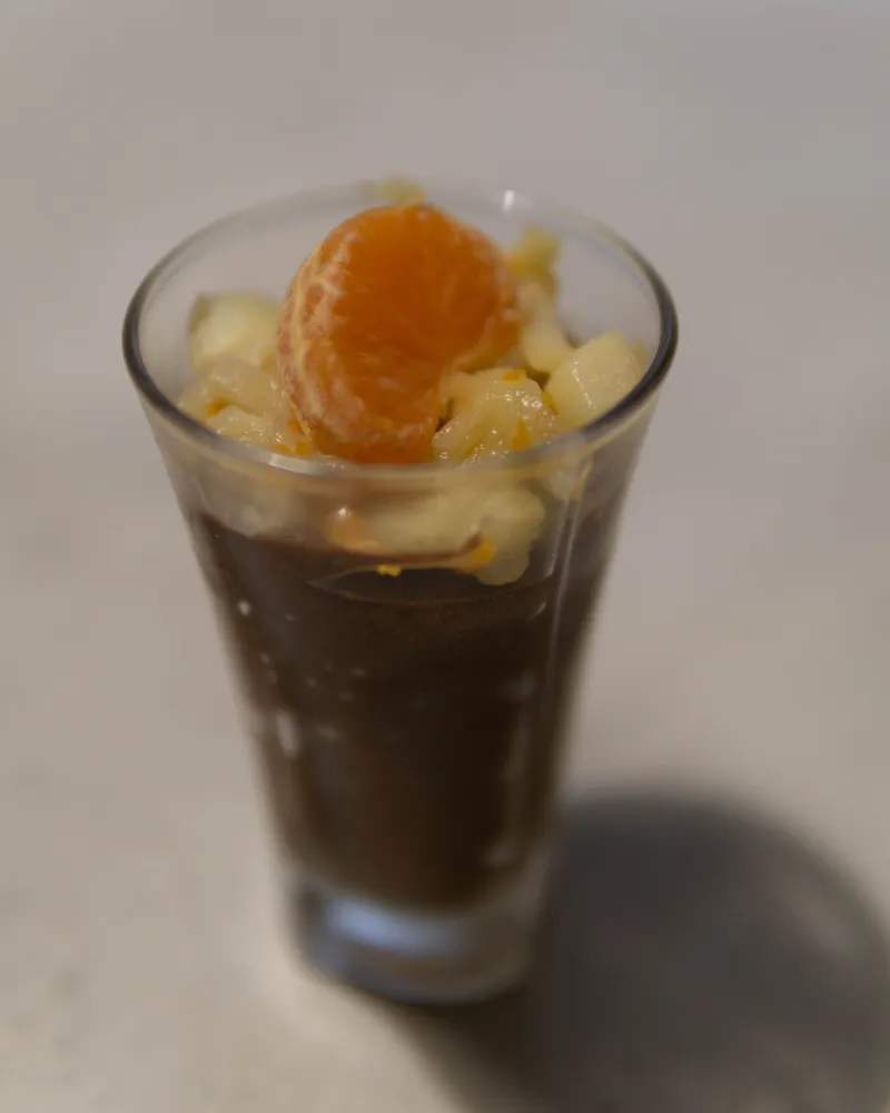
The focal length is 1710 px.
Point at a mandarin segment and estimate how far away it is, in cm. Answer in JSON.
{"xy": [392, 327], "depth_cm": 20.2}
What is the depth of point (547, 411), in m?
0.202
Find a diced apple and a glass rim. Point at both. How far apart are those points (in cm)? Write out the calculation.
Diced apple: pixel (495, 417), depth ≈ 20.2 cm
Glass rim: pixel (421, 469), depth ≈ 18.8 cm
Offset in the image plane ≈ 1.1 cm
Depth offset = 20.2 - 18.8 = 1.4 cm
Total distance = √(offset in the image plane² + depth offset²) = √(1.1² + 1.4²) = 1.8 cm
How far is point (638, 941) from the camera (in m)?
0.259
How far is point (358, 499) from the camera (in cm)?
19.2
